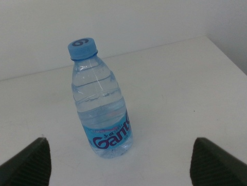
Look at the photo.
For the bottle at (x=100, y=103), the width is 6.1 centimeters.
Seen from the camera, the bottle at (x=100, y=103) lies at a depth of 28.3 centimeters.
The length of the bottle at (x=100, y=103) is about 16.2 centimeters.
